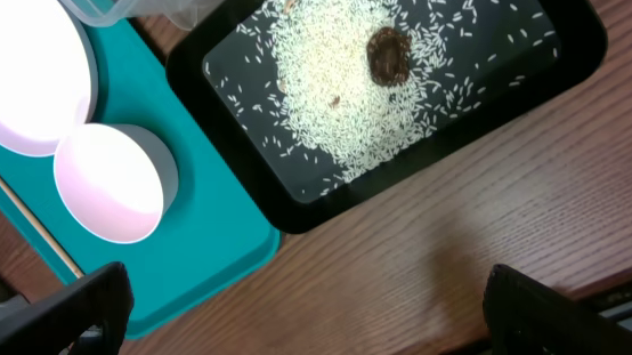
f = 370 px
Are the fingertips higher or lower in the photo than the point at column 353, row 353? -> higher
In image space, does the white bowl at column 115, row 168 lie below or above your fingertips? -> above
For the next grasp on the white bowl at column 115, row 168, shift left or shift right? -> left
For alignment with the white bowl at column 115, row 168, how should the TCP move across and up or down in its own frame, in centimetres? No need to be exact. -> 20 centimetres to the left, then 11 centimetres down
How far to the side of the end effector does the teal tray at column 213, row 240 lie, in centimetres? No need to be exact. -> 10 centimetres to the left
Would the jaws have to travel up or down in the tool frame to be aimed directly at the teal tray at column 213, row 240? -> down
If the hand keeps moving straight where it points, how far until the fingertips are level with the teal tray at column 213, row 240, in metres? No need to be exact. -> around 0.24 metres
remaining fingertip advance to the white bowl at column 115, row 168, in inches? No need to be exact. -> around 11 inches
